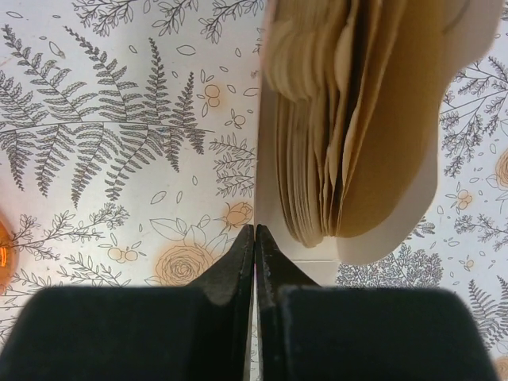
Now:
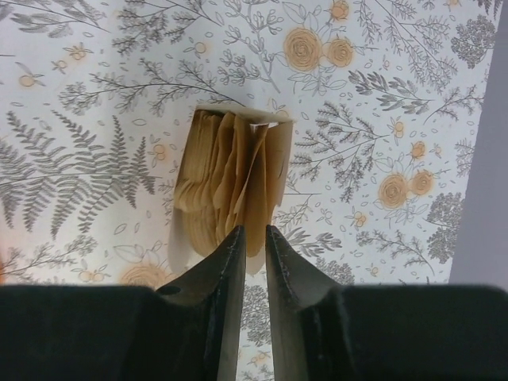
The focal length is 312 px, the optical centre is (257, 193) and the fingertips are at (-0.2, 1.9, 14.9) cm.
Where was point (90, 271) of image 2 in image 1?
[121, 248]
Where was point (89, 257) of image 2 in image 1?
[119, 231]
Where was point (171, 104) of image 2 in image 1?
[231, 24]
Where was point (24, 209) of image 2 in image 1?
[35, 166]
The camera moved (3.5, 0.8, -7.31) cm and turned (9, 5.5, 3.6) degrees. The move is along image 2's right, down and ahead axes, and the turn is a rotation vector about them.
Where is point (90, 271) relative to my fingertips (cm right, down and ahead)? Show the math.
Same point in image 1: (121, 248)
Lens distortion: small
Without the rotation = (121, 248) rotated by (-9, -5.5, -3.6) degrees = (82, 315)
Disparity in y = 315 − 271 = 44 px
Pixels from centre = 315 − 193 = 122 px
Depth = (focal length × move down − pixels from centre × move ahead) ÷ disparity = (312 × 0.8 − 122 × (-7.31)) ÷ 44 = (249.6 − (-891.82)) ÷ 44 = 1141.42 ÷ 44 = 25.9 cm
Right of the camera = (x − centre x) × depth ÷ focal length = (90 − 257) × 25.9 ÷ 312 = -13.9 cm
Down from the camera = (y − centre y) × depth ÷ focal length = (271 − 193) × 25.9 ÷ 312 = 6.5 cm
Offset = (right, down, depth) − fingertips = (-13.9, 6.5, 25.9) − (-0.2, 1.9, 14.9) = (-13.7, 4.6, 11.0) cm
Between the fingers? no
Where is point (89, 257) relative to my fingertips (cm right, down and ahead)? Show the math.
Same point in image 1: (119, 231)
Lens distortion: small
Without the rotation = (119, 231) rotated by (-9, -5.5, -3.6) degrees = (80, 296)
Disparity in y = 296 − 257 = 39 px
Pixels from centre = 296 − 193 = 103 px
Depth = (focal length × move down − pixels from centre × move ahead) ÷ disparity = (312 × 0.8 − 103 × (-7.31)) ÷ 39 = (249.6 − (-752.93)) ÷ 39 = 1002.53 ÷ 39 = 25.7 cm
Right of the camera = (x − centre x) × depth ÷ focal length = (89 − 257) × 25.7 ÷ 312 = -13.8 cm
Down from the camera = (y − centre y) × depth ÷ focal length = (257 − 193) × 25.7 ÷ 312 = 5.3 cm
Offset = (right, down, depth) − fingertips = (-13.8, 5.3, 25.7) − (-0.2, 1.9, 14.9) = (-13.6, 3.4, 10.8) cm
Between the fingers? no
